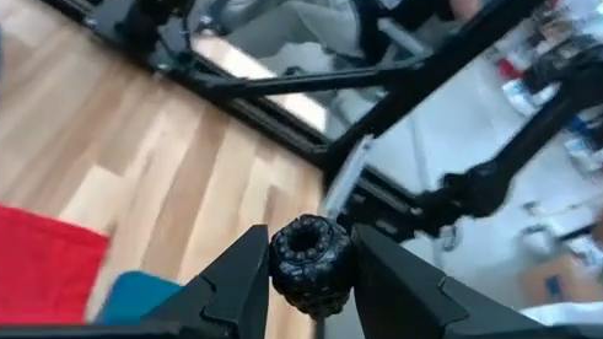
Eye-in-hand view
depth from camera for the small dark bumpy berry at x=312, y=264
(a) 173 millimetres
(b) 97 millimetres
(b) 97 millimetres
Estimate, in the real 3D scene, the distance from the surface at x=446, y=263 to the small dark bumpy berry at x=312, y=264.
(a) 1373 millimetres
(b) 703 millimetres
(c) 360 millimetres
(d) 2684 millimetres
(d) 2684 millimetres
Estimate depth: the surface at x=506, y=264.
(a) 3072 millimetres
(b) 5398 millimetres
(a) 3072 millimetres
